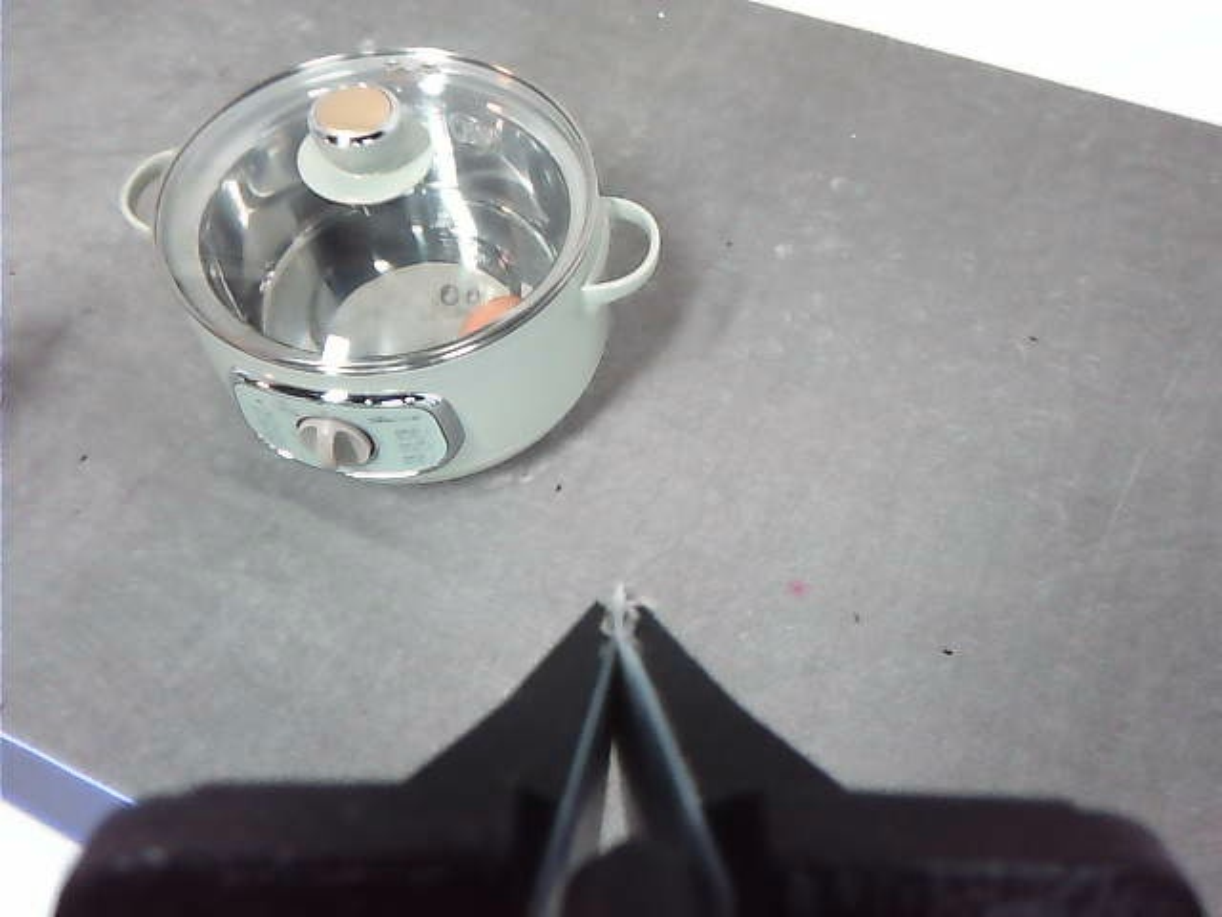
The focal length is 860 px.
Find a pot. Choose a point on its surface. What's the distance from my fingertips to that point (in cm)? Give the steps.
Where the fingertips would meet: pixel (625, 622), depth: about 13.4 cm
Pot: pixel (480, 383), depth: about 45.0 cm
Forward = object depth - fingertip depth = 45.0 - 13.4 = 31.6 cm
Right of the fingertips: about -7.6 cm
Down from the fingertips: about -6.4 cm
Distance = sqrt(forward^2 + right^2 + down^2) = sqrt(31.6^2 + (-7.6)^2 + (-6.4)^2) = 33.1 cm
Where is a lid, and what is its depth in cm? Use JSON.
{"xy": [373, 201], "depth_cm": 44.1}
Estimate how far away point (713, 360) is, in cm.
58.9
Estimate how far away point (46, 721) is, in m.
0.465
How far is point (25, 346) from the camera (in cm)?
58.3
